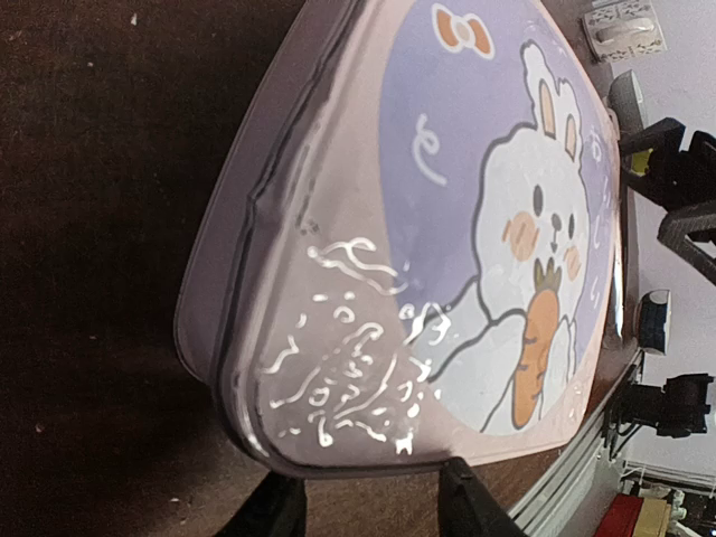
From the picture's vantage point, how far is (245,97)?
0.113 m

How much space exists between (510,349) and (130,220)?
0.115 m

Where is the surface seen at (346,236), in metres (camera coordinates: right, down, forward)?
(-0.004, -0.008, 0.065)

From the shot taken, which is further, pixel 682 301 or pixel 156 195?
pixel 682 301

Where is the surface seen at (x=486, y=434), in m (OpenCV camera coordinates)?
(0.035, 0.046, 0.101)

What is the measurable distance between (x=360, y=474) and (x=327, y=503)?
0.268ft

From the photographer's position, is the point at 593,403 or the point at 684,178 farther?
the point at 593,403

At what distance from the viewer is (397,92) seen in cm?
7.0

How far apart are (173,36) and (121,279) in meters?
0.080

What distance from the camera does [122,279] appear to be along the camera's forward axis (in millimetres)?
91

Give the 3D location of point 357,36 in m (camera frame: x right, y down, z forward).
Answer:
(-0.002, -0.048, 0.063)

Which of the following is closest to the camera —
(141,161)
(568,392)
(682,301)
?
(141,161)

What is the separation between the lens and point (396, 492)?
16.2 centimetres

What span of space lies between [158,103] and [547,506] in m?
0.426

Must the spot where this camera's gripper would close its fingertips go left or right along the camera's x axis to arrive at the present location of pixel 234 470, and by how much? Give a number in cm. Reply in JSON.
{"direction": "left", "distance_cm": 4.6}

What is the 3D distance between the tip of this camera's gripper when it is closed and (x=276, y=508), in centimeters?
3.3

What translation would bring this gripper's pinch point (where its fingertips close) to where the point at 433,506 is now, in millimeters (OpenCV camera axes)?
(35, 73, 89)

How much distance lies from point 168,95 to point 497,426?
0.471ft

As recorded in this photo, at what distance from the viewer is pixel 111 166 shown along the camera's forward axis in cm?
8.7

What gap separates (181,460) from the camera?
0.328 ft

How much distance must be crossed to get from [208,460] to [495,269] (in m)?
0.105

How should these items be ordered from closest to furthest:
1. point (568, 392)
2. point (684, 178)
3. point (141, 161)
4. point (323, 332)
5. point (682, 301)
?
point (323, 332), point (141, 161), point (568, 392), point (684, 178), point (682, 301)

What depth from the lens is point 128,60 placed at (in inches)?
3.39

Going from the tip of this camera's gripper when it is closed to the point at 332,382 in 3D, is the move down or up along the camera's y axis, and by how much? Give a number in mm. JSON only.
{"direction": "up", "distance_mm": 35}

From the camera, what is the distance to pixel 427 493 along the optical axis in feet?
0.583

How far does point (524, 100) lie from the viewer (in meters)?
0.100

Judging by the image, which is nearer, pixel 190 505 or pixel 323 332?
pixel 323 332
